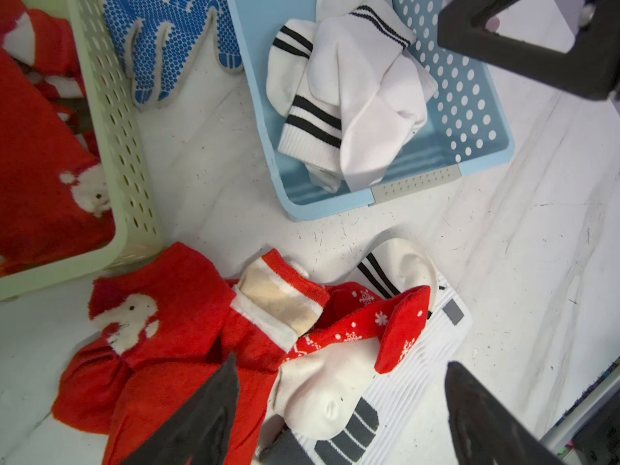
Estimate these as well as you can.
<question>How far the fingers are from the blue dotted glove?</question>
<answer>317 millimetres</answer>
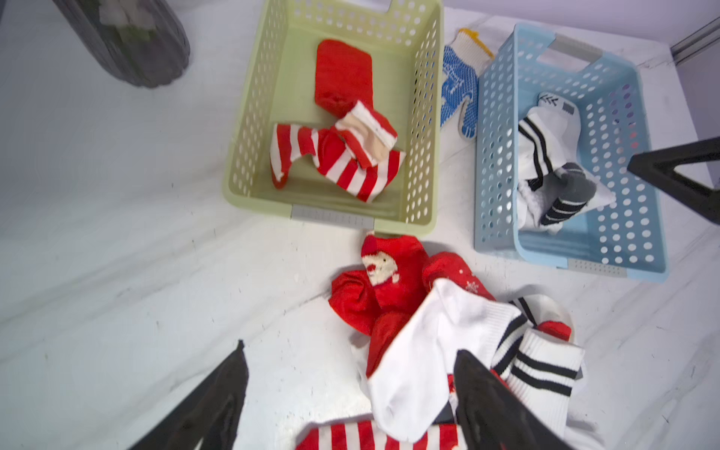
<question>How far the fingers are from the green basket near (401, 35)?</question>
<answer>409 millimetres</answer>
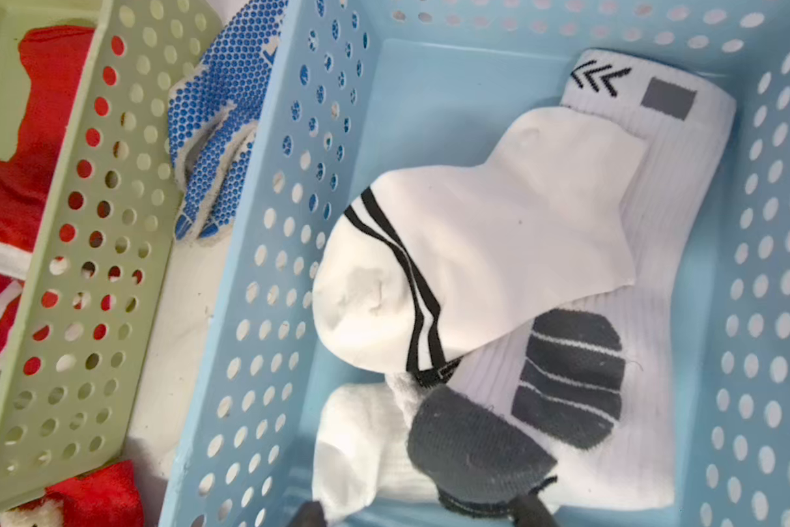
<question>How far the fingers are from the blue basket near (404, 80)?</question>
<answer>220 millimetres</answer>
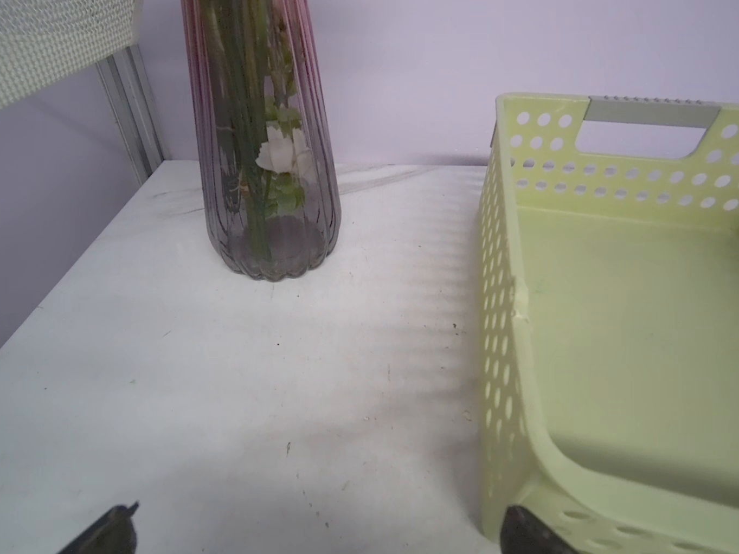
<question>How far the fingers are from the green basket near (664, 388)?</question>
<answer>209 millimetres</answer>
